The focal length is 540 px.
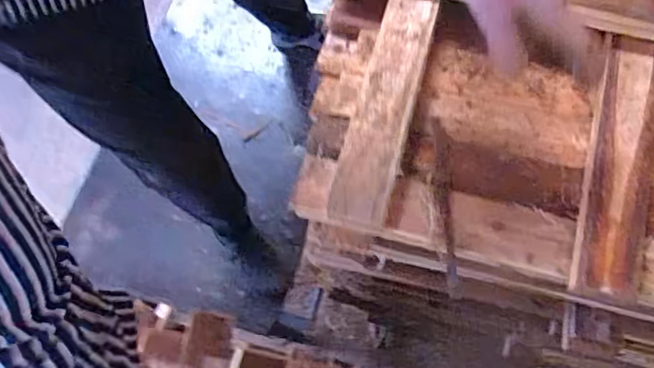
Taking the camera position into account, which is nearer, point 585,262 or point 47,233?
point 47,233

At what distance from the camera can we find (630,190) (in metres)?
0.55

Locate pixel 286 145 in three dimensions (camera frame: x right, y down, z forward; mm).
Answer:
(-88, -87, 1215)

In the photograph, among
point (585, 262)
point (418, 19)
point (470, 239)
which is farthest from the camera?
point (418, 19)

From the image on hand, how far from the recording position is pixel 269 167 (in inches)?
47.14

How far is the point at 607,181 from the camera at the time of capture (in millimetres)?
552

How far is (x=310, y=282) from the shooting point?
1.78m

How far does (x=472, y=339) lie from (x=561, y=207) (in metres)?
1.17

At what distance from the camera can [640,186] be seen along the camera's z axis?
54.6cm

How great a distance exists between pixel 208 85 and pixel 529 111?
824 millimetres

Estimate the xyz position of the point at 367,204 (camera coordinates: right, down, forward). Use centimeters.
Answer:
(4.4, 2.2, 57.5)

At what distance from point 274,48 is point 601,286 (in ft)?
3.17

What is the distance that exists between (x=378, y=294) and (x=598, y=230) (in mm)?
485

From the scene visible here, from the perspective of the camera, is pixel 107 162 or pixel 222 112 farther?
pixel 222 112

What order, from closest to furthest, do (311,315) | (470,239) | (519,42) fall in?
(519,42) < (470,239) < (311,315)

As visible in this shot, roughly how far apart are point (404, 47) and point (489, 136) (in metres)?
0.15

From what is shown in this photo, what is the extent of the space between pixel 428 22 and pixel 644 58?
26.1cm

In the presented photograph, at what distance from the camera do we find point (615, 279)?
1.700 feet

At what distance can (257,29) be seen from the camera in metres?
1.30

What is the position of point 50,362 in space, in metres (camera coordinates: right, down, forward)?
(-0.147, 0.096, 0.319)

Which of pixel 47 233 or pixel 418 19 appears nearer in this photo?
pixel 47 233

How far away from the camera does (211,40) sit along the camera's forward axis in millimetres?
1308

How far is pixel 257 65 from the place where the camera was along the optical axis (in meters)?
1.28
